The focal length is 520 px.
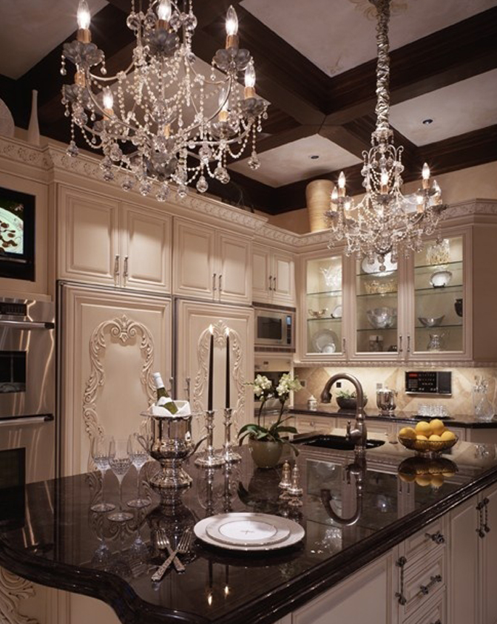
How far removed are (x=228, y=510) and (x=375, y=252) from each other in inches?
76.6

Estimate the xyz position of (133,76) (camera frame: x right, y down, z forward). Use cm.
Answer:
(-71, -145, 315)

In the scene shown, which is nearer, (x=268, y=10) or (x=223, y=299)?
(x=268, y=10)

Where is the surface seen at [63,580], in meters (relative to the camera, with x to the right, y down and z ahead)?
(-0.39, 0.57, 1.12)

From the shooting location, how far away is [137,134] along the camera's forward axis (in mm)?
1973

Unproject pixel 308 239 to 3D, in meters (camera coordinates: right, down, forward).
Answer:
(0.59, -0.71, 5.11)

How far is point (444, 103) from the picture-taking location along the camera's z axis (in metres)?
3.71

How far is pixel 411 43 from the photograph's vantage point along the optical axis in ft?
9.79

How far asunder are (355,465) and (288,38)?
230 cm

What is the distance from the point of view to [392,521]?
57.7 inches

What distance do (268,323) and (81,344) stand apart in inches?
79.2

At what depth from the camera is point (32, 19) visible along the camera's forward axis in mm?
2665

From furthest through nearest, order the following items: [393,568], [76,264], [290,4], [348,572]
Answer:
[76,264] → [290,4] → [393,568] → [348,572]

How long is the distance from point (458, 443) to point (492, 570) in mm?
649

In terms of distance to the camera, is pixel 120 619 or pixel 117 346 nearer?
pixel 120 619

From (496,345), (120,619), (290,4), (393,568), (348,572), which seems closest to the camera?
(120,619)

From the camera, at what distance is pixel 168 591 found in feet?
3.40

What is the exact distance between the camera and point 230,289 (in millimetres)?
4214

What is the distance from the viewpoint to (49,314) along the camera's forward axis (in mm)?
2975

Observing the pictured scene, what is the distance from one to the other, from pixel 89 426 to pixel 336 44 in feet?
8.76

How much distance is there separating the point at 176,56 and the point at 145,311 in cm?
165

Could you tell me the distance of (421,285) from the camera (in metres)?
4.48

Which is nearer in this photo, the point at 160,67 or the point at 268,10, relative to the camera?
the point at 160,67
